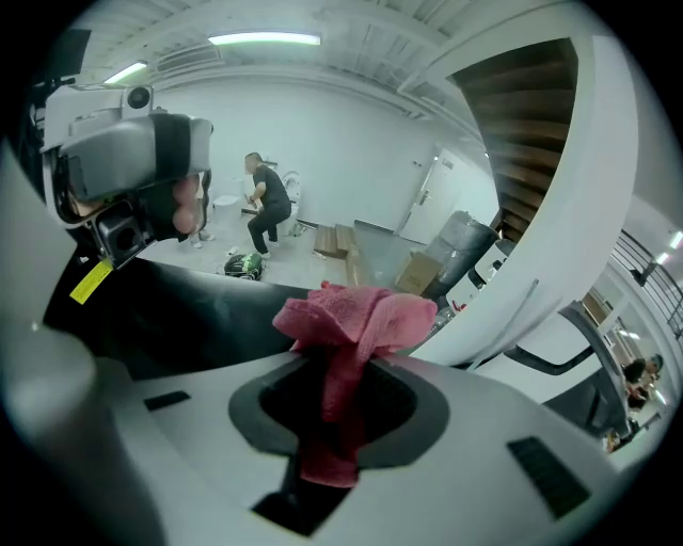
> Could you estimate how far the point at (434, 155) is from the camera? Give it in feet. Digits only.
7.8
> What's the camera-distance offset of the point at (391, 171) beyond the point at (266, 212)? Give it in feet. Digits only.
2.4
> From the point at (349, 221), how far is the point at (448, 314)? Give it in feet. Digits only.
8.4
> Please tell me the depth of the point at (349, 221) as seen from the camera. Give it in feet. Digits only.
10.4
> Which of the two, the point at (448, 314) or the point at (274, 153), is further from the camera?
point at (274, 153)
> Give me the range from the camera to the point at (421, 352). Give it in feet. Digits only.
3.0
